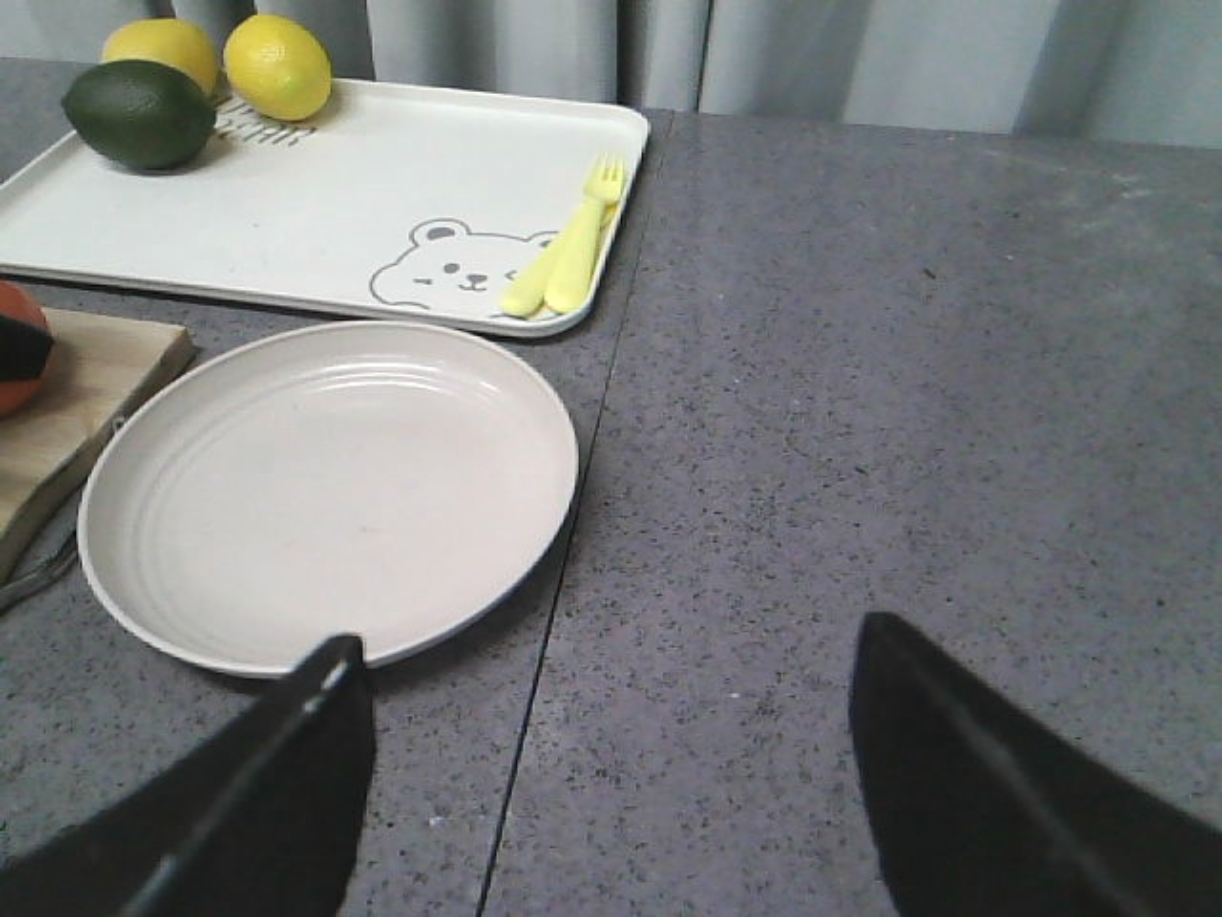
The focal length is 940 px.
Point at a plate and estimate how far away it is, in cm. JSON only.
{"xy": [325, 497], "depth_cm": 41.2}
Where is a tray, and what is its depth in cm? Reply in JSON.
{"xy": [287, 213], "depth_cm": 58.2}
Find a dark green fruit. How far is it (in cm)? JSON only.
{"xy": [138, 111], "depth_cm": 57.5}
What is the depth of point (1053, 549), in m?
0.395
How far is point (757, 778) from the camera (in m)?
0.320
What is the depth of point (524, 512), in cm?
39.5
